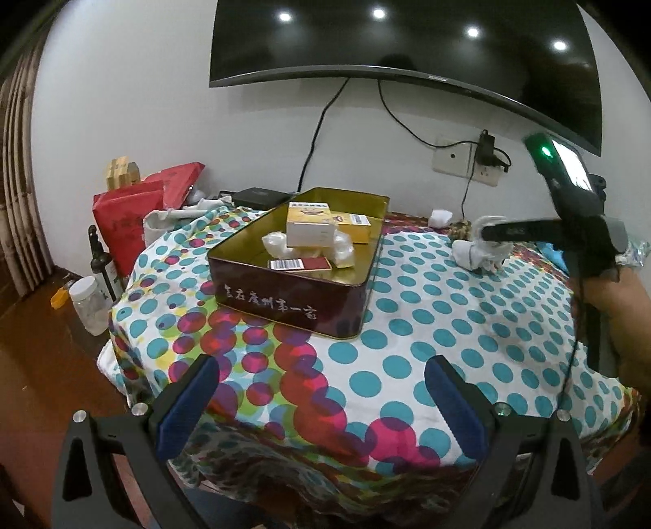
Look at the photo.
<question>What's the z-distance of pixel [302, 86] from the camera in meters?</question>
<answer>0.452 meters</answer>
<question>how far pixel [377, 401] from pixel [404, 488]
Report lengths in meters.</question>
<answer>0.089 meters</answer>
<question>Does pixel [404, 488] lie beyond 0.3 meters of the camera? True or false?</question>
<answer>false</answer>
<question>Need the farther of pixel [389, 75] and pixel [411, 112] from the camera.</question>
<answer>pixel [411, 112]</answer>
